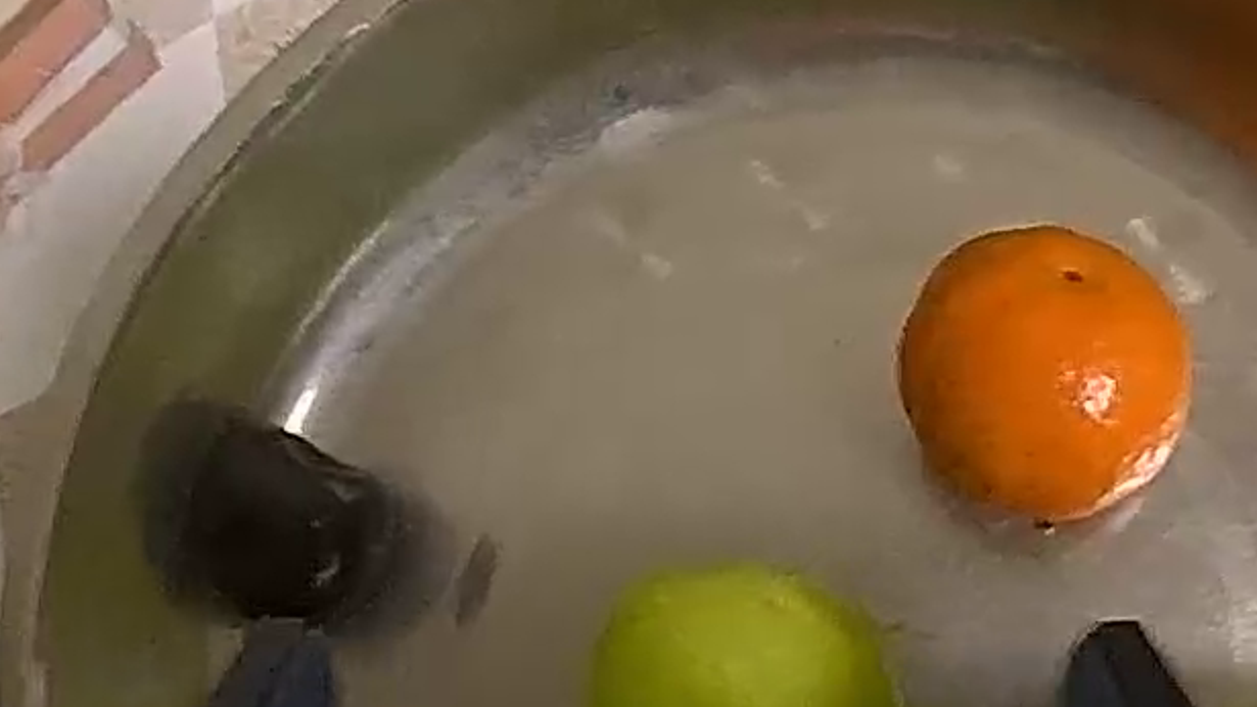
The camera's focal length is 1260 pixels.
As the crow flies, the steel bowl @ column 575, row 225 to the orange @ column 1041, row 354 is 3 in.
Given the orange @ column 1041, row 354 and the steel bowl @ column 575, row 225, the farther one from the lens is the steel bowl.
